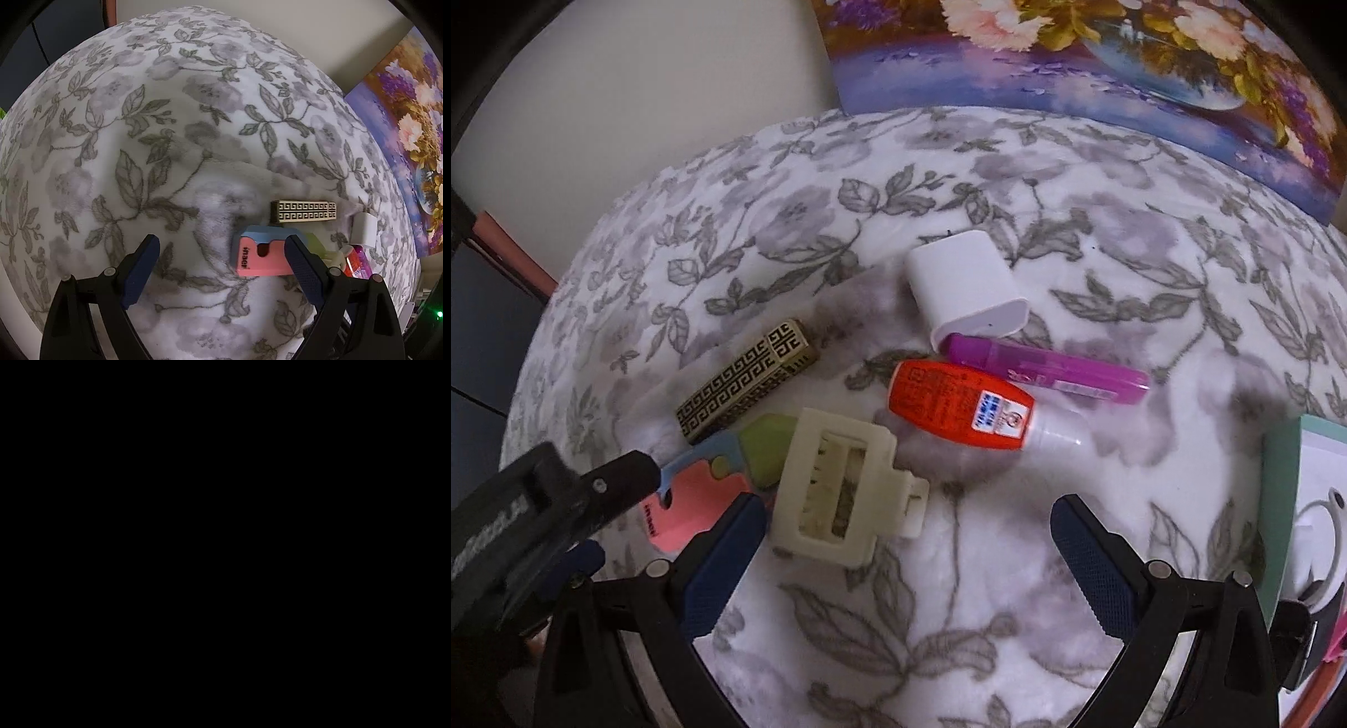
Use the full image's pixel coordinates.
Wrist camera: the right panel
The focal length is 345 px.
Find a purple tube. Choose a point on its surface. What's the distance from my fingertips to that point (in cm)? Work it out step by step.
Where the fingertips would meet: pixel (907, 489), depth: about 12.9 cm
Purple tube: pixel (1051, 370), depth: about 12.0 cm
Ahead = object depth - fingertip depth = 12.0 - 12.9 = -0.9 cm
Right of the fingertips: about 5.3 cm
Down from the fingertips: about -4.5 cm
Total distance = sqrt(ahead^2 + right^2 + down^2) = sqrt((-0.9)^2 + 5.3^2 + (-4.5)^2) = 7.0 cm
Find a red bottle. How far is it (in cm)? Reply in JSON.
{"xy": [961, 412], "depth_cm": 11.9}
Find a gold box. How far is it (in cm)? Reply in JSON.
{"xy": [748, 386], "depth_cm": 14.5}
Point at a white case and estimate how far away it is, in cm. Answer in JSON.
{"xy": [966, 288], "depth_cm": 12.7}
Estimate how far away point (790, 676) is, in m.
0.109
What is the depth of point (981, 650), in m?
0.103
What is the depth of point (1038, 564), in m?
0.111
